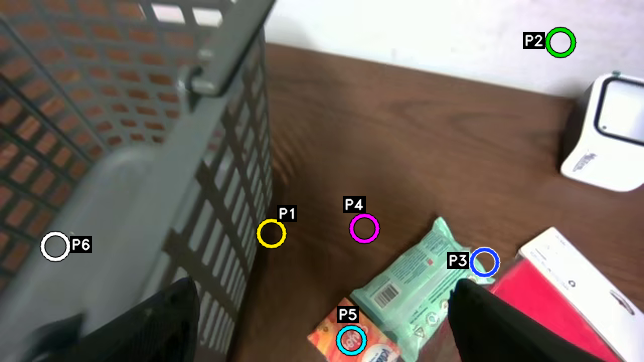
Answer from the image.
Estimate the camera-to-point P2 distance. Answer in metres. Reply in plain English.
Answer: The depth is 0.466 metres.
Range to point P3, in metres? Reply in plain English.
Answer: Depth: 0.373 metres.
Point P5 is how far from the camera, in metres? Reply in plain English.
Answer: Somewhere near 0.305 metres.
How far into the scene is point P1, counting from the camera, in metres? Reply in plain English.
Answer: The camera is 0.393 metres from point P1.
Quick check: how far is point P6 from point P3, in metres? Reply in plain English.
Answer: It's about 0.487 metres.
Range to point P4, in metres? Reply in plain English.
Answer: Depth: 0.398 metres.
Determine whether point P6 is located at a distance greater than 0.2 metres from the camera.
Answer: Yes.
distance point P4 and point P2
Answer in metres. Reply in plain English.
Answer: About 0.395 metres apart.
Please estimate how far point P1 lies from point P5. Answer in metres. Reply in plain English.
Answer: 0.152 metres or so.
